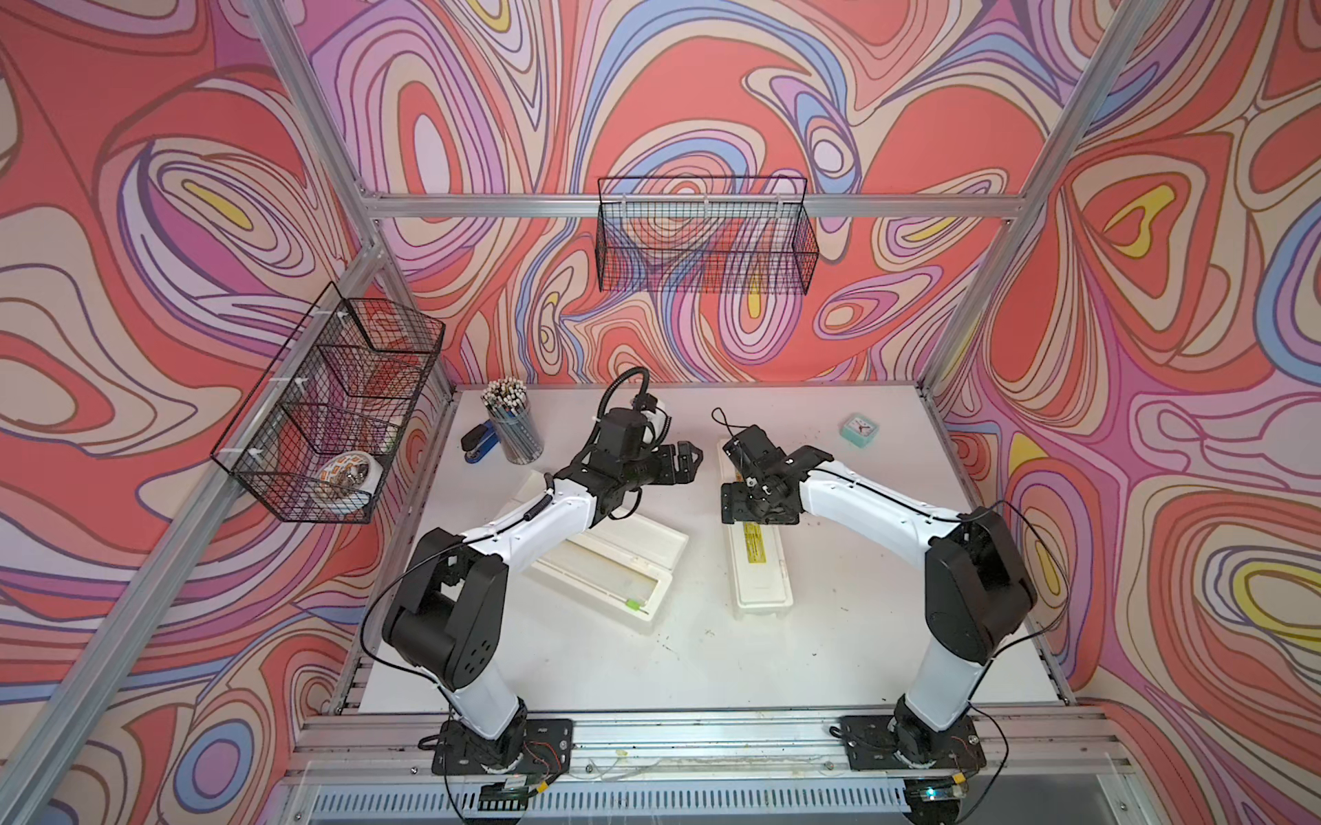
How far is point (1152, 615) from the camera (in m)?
0.69
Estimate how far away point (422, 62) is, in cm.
76.1
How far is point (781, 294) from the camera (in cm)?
109.3
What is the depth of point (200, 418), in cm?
60.4
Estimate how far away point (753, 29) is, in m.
0.74
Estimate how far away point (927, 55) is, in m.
0.77
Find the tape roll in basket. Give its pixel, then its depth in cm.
(349, 470), 74.3 cm
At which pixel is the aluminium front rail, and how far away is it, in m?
(713, 771), 0.736 m
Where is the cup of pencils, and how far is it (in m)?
(507, 399), 0.953 m
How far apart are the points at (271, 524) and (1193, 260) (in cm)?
128.3
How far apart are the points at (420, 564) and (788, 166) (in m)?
0.85
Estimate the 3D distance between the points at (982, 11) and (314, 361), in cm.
110.3
